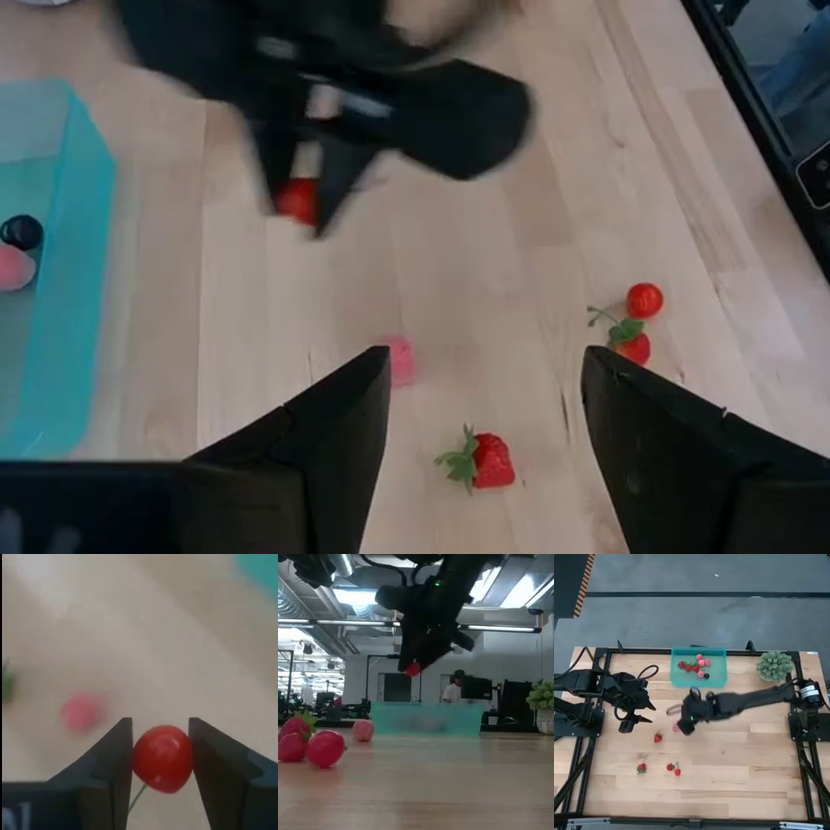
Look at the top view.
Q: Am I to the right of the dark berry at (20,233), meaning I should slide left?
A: Yes
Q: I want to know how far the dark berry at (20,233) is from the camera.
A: The estimated depth of the dark berry at (20,233) from the camera is 34.9 cm.
